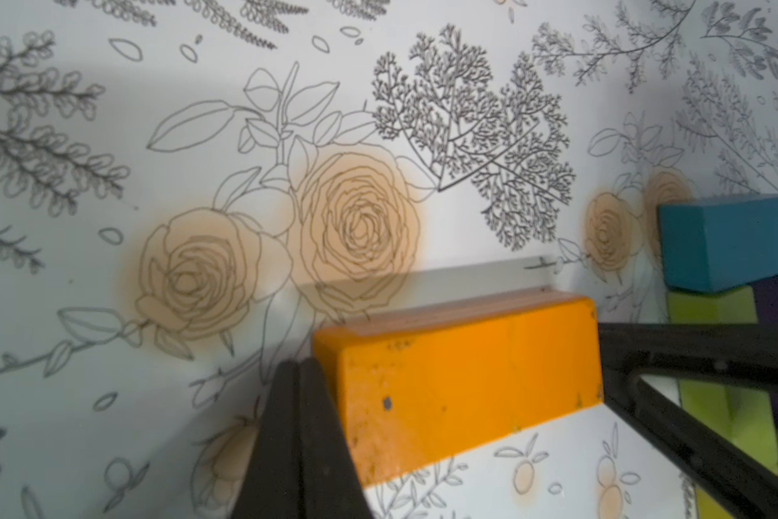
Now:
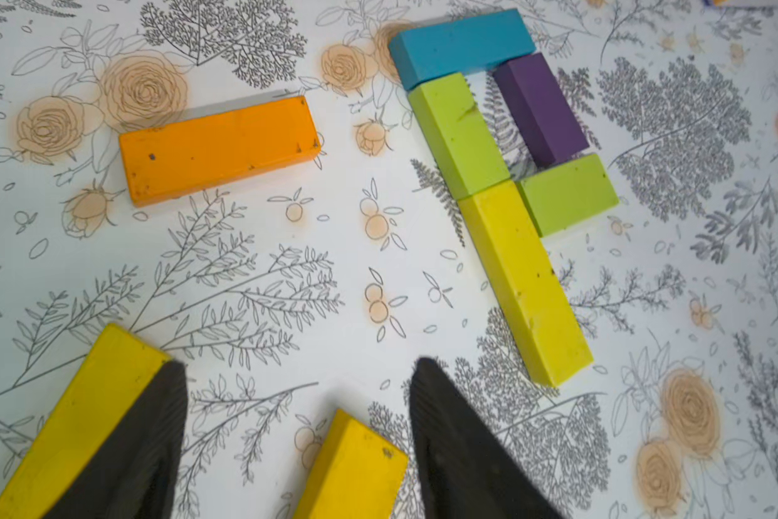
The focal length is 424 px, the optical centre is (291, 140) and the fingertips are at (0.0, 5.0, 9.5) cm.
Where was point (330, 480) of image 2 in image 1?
out of view
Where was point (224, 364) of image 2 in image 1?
out of view
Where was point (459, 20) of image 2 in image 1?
[753, 200]
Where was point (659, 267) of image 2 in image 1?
out of view
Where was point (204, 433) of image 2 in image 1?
out of view
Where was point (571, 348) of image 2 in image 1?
out of view
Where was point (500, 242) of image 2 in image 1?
out of view
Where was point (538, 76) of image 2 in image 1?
out of view
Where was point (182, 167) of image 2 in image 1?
[426, 427]
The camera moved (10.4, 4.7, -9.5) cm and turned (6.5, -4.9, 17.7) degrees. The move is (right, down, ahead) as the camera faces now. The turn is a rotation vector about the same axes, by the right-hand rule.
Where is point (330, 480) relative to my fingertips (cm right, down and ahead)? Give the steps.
In image 1: out of view, so can't triangulate
Estimated depth: about 16.2 cm
Right of the camera: about 1.5 cm
Down from the camera: about 12.2 cm
From the fingertips = (right, down, depth) - fingertips = (1.5, 12.2, 16.2) - (0.0, 5.0, 9.5) = (1.5, 7.2, 6.7) cm
Between the fingers? no
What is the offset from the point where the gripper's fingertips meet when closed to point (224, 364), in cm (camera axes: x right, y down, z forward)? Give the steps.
In image 1: out of view, so can't triangulate
Estimated depth: about 17.6 cm
Right of the camera: about -2.8 cm
Down from the camera: about 8.7 cm
From the fingertips = (right, down, depth) - fingertips = (-2.8, 8.7, 17.6) - (0.0, 5.0, 9.5) = (-2.8, 3.7, 8.1) cm
Between the fingers? no
